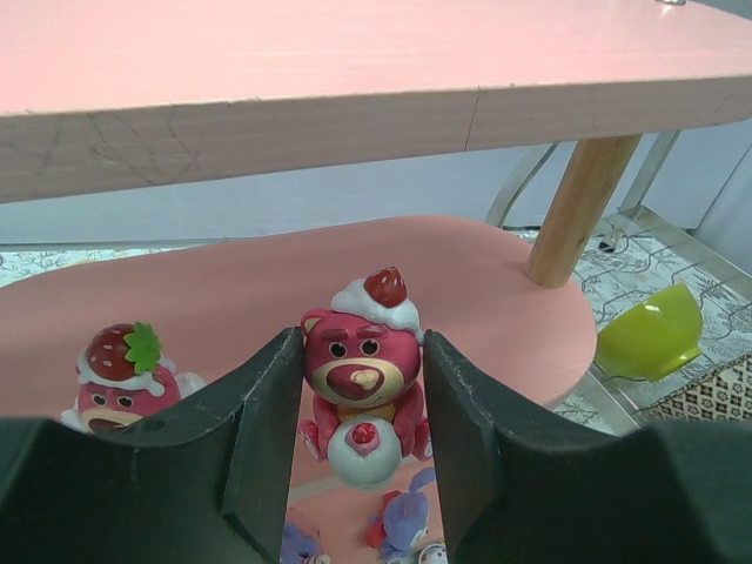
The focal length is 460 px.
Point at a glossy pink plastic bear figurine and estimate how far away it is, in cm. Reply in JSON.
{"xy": [361, 364], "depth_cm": 13.0}
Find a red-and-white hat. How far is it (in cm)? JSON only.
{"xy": [374, 299], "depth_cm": 13.8}
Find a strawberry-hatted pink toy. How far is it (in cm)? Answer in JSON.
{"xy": [129, 382], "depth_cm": 16.2}
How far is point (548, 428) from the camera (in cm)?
7.2
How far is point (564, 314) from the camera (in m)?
0.292
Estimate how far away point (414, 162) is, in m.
0.645
